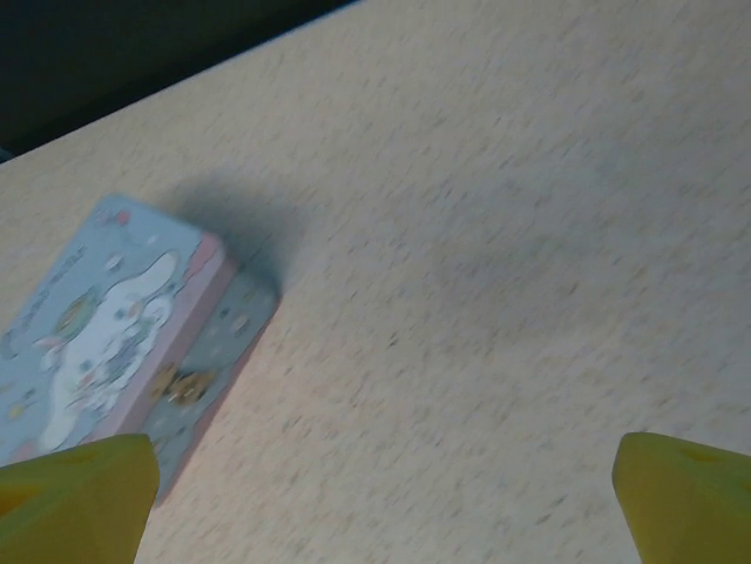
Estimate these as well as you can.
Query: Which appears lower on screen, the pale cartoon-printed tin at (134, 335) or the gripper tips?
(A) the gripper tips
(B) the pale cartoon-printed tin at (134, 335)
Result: A
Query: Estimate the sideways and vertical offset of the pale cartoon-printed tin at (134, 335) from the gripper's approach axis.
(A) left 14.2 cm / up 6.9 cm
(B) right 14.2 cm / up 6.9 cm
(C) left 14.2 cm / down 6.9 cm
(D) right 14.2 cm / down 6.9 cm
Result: C
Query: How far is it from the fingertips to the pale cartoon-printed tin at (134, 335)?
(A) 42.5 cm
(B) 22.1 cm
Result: B
